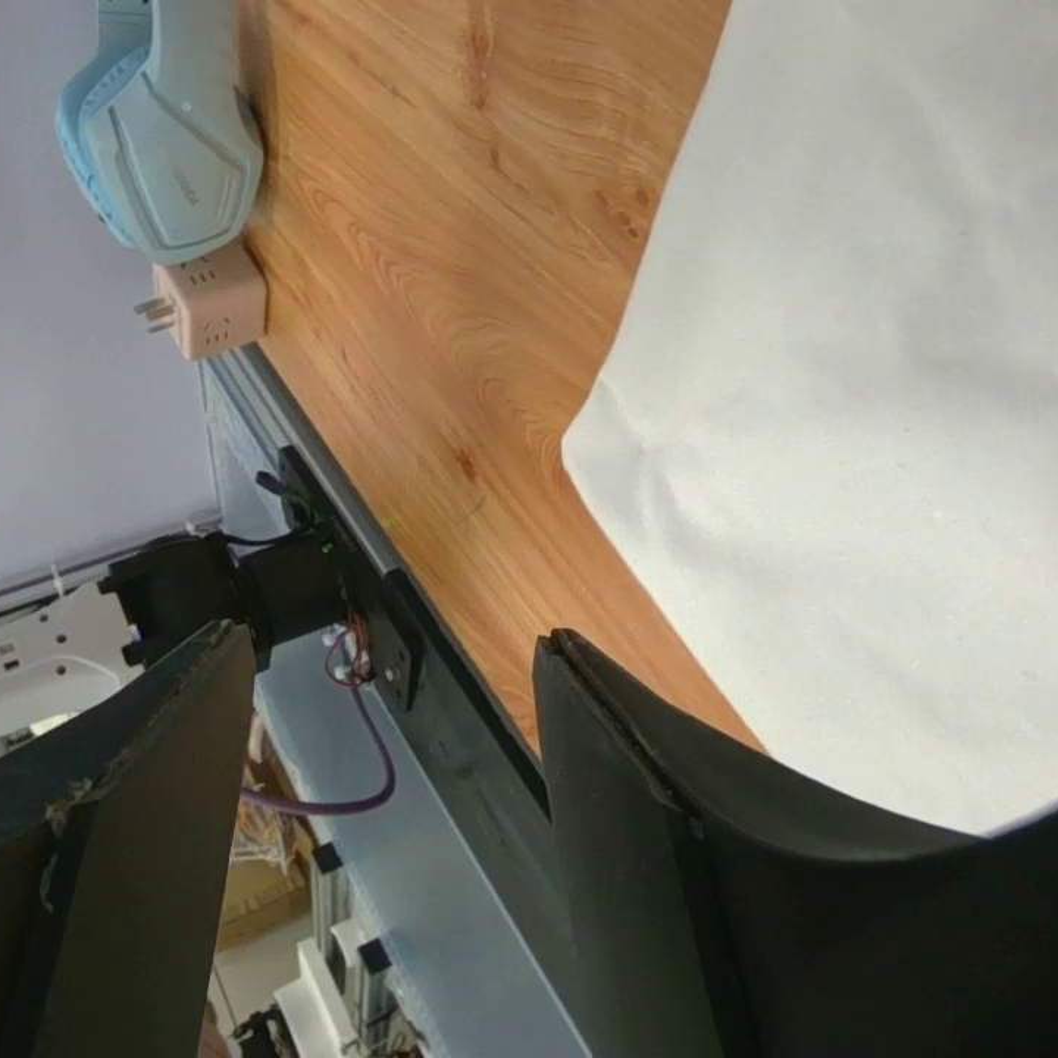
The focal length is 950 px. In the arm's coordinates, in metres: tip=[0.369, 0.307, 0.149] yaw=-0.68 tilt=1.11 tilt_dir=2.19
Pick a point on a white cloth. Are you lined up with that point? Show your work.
White cloth: pixel (955, 453)
Going straight down, the gripper lands at: (971, 422)
Gap right in the picture ≈ -0.001 m
Gap up in the picture ≈ -0.008 m
Picture right, in the arm's axes = (cos(yaw), sin(yaw)) = (cos(-0.68), sin(-0.68)) = (0.778, -0.629)
Picture up, in the arm's axes = (-sin(yaw), cos(yaw)) = (0.629, 0.778)
Move = gap right · picture right + gap up · picture up = -0.001 · (0.778, -0.629) + (-0.008) · (0.629, 0.778) = (-0.006, -0.006) m
Target = tip + move = (0.369, 0.307) + (-0.006, -0.006) = (0.363, 0.301) m
Length of the move = √((-0.006)² + (-0.006)²) = 0.008 m
Lined up (within 0.02 m)? 0.008 < 0.02, so yes
